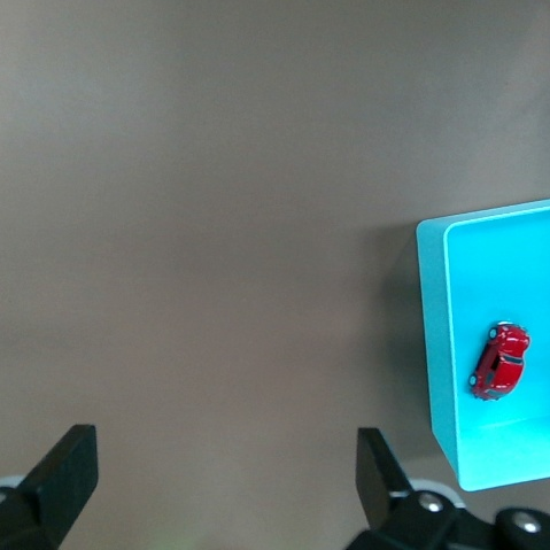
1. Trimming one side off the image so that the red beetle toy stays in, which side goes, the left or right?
Left
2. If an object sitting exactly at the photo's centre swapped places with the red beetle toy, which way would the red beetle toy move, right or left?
Left
